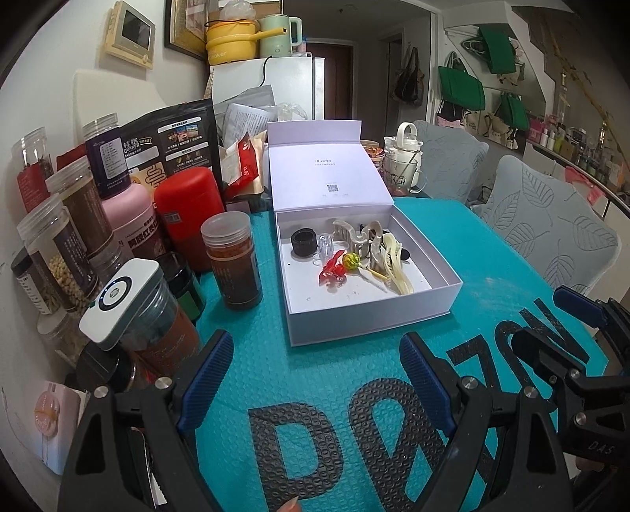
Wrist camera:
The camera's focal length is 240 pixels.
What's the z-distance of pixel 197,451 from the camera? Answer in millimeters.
165 mm
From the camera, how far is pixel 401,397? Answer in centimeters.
21.7 cm
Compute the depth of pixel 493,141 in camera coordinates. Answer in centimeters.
163.3 cm
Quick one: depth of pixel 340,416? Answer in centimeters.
20.5 cm
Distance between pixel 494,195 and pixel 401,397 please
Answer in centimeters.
63.6 cm
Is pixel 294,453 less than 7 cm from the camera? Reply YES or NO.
NO
